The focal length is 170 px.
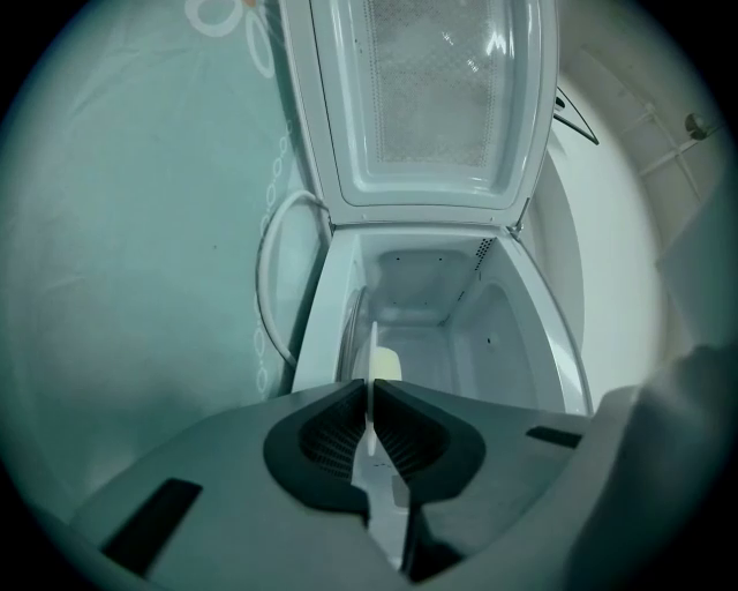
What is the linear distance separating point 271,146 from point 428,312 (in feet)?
1.223

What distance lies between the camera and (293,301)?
0.144 m

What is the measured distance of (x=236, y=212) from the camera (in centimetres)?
8.4

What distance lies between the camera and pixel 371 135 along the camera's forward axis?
0.433 feet

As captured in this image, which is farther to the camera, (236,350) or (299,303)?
(299,303)

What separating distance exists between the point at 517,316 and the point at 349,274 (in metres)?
0.187

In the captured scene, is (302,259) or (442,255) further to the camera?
(442,255)

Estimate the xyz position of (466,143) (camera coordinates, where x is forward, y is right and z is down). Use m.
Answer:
(0.126, 0.095, -0.147)

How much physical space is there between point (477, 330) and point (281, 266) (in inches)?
11.73

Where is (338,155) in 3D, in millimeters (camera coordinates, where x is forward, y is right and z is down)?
(143, -31, -136)

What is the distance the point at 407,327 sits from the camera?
0.408 meters

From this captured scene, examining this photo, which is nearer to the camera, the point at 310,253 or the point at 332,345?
the point at 332,345

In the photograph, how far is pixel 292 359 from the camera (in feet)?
0.425

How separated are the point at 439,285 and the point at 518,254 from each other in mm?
146

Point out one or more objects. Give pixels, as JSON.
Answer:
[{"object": "pale dish", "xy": [371, 348]}]

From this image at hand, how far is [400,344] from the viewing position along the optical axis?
1.327 ft

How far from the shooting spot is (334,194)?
0.574 feet

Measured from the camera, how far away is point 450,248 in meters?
0.217
